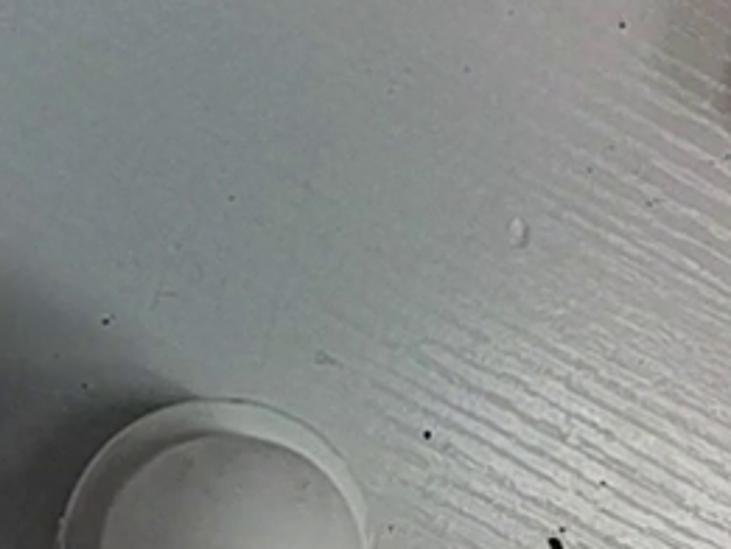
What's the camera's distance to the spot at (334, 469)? The spot at (334, 469) sits about 5.4 inches away.
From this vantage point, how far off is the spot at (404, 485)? Depth: 5.5 inches.
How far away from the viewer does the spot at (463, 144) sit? Estimated at 5.8 inches.
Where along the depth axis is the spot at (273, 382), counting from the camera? Somewhere near 5.5 inches.
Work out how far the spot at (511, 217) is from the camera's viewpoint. Somewhere near 5.8 inches.
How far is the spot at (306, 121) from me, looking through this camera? It's roughly 5.8 inches from the lens.
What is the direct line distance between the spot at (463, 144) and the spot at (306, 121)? Best guess: 1.0 inches.
